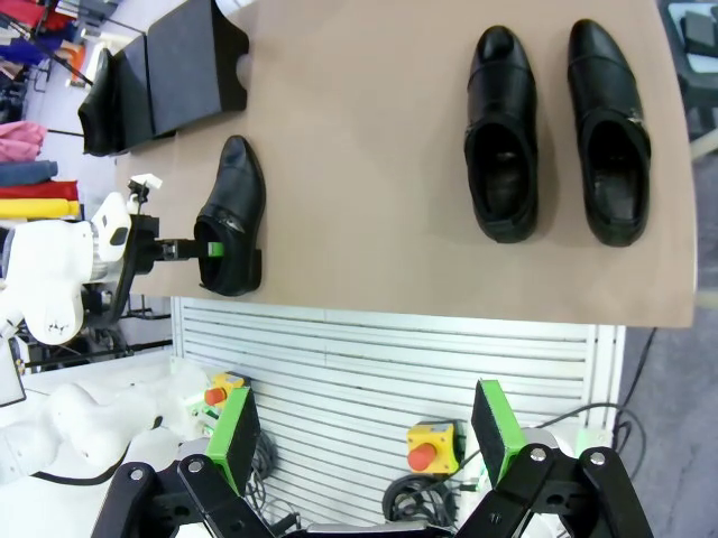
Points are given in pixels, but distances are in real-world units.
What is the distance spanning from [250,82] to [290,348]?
53.1cm

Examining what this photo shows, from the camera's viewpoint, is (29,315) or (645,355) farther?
(645,355)

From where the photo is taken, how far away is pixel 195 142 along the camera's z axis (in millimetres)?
752

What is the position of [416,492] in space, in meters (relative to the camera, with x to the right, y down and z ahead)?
(0.107, 0.396, 0.673)

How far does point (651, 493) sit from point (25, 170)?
2826 millimetres

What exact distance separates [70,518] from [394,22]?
113.0 cm

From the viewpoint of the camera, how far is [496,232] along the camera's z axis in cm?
39.9

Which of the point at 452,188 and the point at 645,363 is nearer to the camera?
the point at 452,188

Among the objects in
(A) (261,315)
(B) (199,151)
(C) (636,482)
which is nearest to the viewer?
(B) (199,151)

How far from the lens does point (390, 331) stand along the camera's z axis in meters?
0.710

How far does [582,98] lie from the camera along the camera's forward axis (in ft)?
1.173

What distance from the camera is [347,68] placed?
0.564 meters

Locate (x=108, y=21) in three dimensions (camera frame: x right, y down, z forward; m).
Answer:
(-2.488, -2.539, 2.927)

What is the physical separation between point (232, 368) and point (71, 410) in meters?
0.401

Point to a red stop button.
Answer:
(425,455)

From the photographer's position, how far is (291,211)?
634 mm

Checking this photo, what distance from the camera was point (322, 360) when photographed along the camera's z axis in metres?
0.790

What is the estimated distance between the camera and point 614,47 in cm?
34.8
